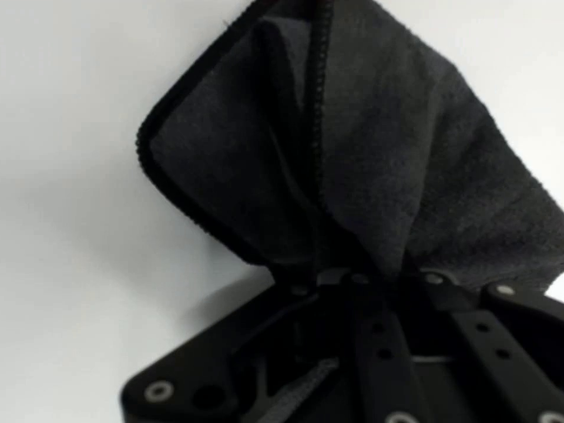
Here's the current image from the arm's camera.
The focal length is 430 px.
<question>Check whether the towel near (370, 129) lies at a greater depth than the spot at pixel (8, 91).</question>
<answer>No</answer>
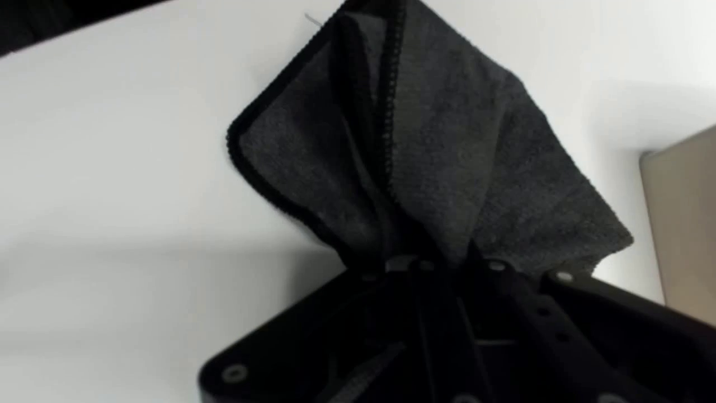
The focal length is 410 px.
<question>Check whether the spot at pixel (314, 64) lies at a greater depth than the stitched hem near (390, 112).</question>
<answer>Yes</answer>
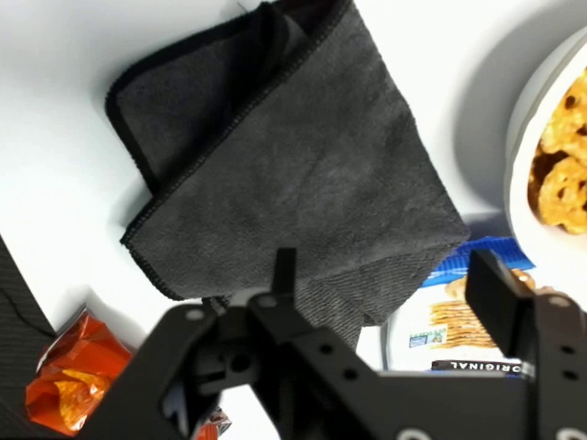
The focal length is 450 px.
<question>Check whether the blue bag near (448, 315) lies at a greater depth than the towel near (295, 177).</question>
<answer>Yes</answer>
